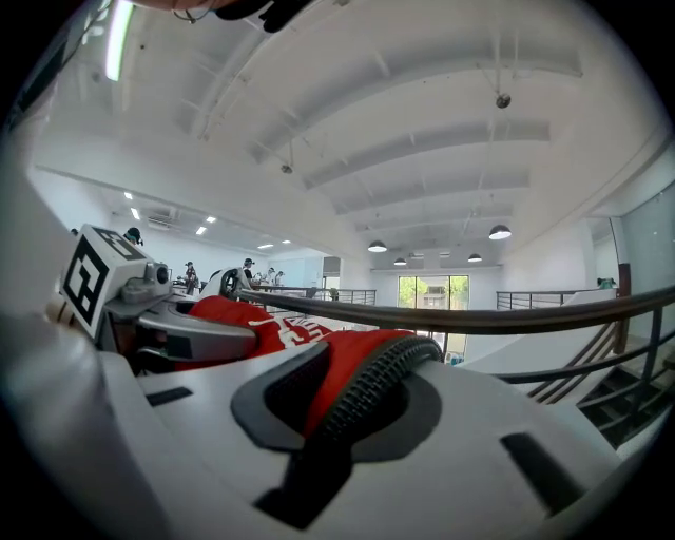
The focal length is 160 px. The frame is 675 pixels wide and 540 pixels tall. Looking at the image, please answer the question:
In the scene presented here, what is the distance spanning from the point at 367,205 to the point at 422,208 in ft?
5.361

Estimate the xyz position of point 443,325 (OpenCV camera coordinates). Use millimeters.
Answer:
(330, 194, 439)

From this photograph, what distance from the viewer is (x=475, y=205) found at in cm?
344.1

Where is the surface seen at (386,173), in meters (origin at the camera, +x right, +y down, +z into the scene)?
(1.065, -2.100, 3.297)

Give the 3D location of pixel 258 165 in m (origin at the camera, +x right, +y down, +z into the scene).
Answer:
(-1.673, -2.054, 2.758)

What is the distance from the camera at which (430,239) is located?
18.592ft

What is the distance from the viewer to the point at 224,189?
2.409 meters

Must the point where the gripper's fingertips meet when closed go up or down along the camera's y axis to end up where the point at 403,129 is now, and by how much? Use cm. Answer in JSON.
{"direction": "up", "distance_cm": 234.0}

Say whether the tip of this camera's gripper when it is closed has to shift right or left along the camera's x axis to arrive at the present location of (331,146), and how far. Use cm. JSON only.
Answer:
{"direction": "left", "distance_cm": 15.6}

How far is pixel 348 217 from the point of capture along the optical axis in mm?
5389

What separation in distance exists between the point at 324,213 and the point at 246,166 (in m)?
2.513

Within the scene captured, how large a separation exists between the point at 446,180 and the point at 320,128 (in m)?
3.023

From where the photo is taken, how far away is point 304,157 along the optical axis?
2.930m

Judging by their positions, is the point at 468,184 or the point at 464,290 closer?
the point at 468,184

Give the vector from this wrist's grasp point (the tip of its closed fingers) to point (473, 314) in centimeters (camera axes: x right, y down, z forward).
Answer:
(41.5, 10.1, 28.8)

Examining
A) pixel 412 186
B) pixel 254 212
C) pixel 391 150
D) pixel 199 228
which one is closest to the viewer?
pixel 391 150

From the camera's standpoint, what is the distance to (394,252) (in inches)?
259.14

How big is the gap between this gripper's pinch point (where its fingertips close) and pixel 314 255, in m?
6.269

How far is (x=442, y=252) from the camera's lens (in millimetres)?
5341

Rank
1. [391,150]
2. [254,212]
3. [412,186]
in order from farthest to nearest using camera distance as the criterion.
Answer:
[412,186] → [254,212] → [391,150]

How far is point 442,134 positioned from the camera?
201.9 centimetres

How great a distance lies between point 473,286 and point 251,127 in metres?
8.209

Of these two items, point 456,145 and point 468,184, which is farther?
point 468,184

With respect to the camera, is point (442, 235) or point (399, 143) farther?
point (442, 235)

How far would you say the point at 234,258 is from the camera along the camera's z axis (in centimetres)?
647.0

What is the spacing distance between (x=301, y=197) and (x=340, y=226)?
70.52 inches

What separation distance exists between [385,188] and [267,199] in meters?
2.902
